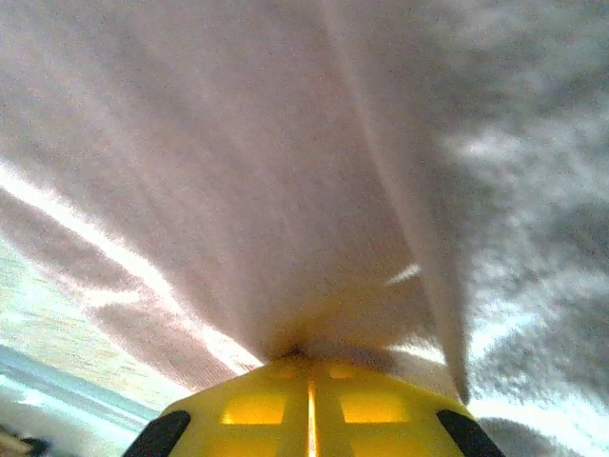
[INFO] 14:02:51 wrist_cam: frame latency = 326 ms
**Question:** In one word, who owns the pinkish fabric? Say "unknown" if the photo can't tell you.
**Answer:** Unknown

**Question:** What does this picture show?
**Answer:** It shows a close-up of yellow gripper fingers against a draped pinkish fabric, with a fuzzy grey surface on the right and a pale surface at the lower left.

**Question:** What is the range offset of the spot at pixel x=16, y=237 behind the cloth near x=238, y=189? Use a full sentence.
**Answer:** Seen from the camera, the spot at pixel x=16, y=237 lies further off than the cloth near x=238, y=189 by about 0.042m.

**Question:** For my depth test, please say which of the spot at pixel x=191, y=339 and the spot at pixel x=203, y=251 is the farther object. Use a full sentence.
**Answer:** Between the spot at pixel x=191, y=339 and the spot at pixel x=203, y=251, the object deeper in the scene is the spot at pixel x=191, y=339.

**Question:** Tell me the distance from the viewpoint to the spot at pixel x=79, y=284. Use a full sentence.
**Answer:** In camera coordinates, the spot at pixel x=79, y=284 has a depth of 0.110m.

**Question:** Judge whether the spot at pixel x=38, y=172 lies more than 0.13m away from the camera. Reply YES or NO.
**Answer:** NO

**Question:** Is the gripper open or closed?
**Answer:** The gripper is closed, with its two fingers meeting in the middle.

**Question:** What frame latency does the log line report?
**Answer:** The log line reports a frame latency of 326 ms.

